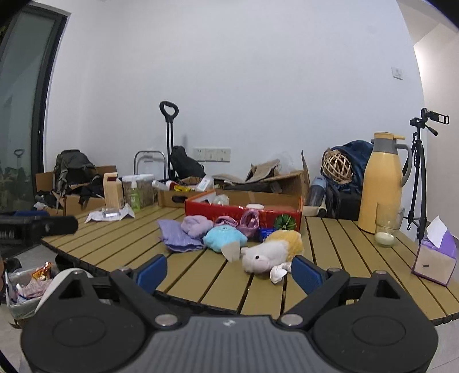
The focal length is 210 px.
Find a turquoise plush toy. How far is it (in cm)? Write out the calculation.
Pixel: (222, 238)
Endpoints: (202, 241), (244, 235)
Apparent span = √((244 − 202)² + (241 − 235)²) = 42 px
True span ≈ 9.1 cm
Depth = focal length × true span ÷ apparent span = 210 × 9.1 ÷ 42 = 45.5 cm
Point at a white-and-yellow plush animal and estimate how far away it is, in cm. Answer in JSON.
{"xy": [275, 250], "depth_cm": 34.2}
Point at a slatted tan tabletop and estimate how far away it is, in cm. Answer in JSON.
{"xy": [330, 258], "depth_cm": 40.8}
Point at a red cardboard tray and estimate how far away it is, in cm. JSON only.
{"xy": [272, 215], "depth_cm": 52.3}
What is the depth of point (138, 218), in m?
0.67
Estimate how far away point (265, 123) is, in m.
1.21
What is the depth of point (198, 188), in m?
0.78
